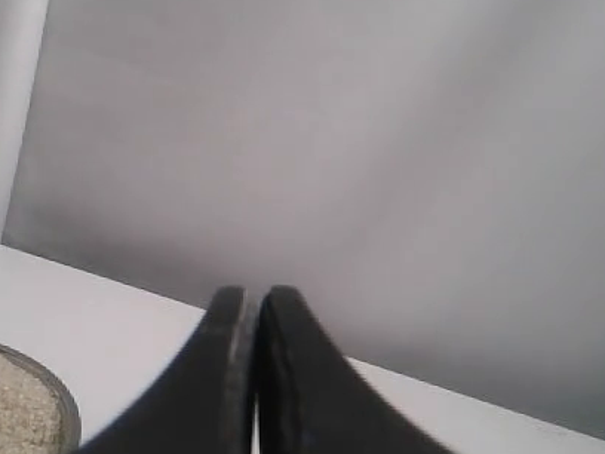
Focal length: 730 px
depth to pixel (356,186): 832mm
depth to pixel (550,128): 778mm
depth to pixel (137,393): 594mm
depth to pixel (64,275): 779mm
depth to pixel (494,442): 666mm
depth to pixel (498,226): 809mm
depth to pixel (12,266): 767mm
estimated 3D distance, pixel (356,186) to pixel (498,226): 157mm
